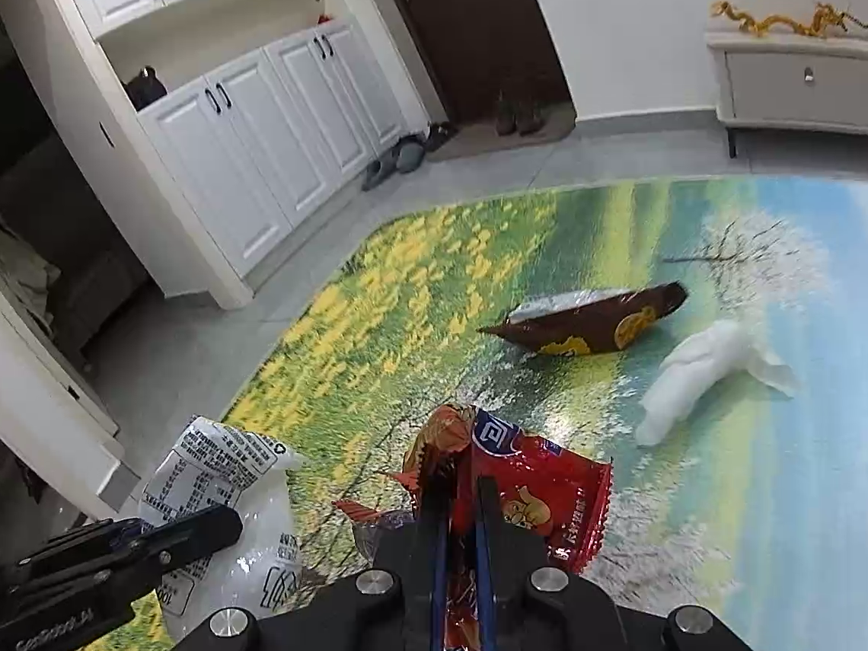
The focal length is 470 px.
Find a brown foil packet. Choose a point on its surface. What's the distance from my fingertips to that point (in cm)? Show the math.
Where the fingertips would meet: at (460, 500), depth ≈ 12.9 cm
Brown foil packet: at (595, 325), depth ≈ 24.8 cm
Ahead = object depth - fingertip depth = 24.8 - 12.9 = 11.9 cm
Right of the fingertips ≈ 7.4 cm
Down from the fingertips ≈ -6.2 cm
Distance = √(ahead² + right² + down²) = √(11.9² + 7.4² + (-6.2)²) = 15.3 cm
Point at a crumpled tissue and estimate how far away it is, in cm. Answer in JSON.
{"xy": [701, 374], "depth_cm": 19.5}
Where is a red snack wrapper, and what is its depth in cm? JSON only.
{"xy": [534, 496], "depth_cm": 12.2}
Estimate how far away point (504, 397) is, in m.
0.266
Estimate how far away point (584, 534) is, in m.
0.125
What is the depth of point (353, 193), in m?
2.258
